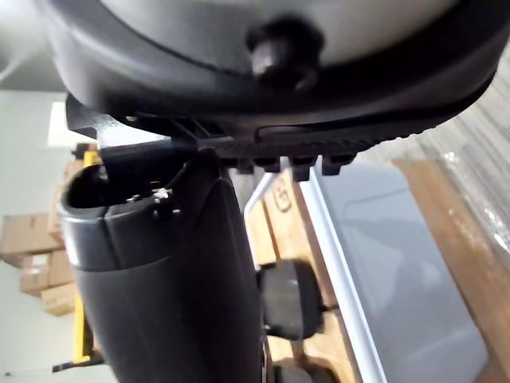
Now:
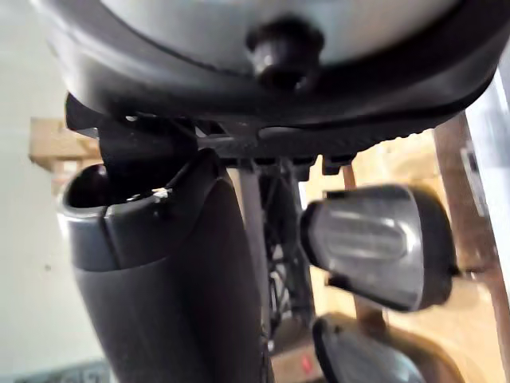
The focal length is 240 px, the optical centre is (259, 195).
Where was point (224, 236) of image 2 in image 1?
on the gripper
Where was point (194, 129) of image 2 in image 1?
on the gripper
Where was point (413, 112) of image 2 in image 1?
on the gripper
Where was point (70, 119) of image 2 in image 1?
on the gripper
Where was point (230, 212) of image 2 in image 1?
on the gripper
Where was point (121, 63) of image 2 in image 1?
on the gripper
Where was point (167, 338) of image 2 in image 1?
on the gripper
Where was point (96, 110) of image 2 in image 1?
on the gripper
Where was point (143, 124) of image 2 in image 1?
on the gripper
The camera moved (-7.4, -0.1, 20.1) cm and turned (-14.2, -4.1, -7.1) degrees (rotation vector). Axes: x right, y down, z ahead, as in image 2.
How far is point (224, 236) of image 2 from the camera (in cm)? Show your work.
In image 1: it moves with the camera, so can't triangulate
Estimated depth ≈ 6.7 cm
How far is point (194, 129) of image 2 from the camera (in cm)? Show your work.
In image 1: it moves with the camera, so can't triangulate
Estimated depth ≈ 6.8 cm
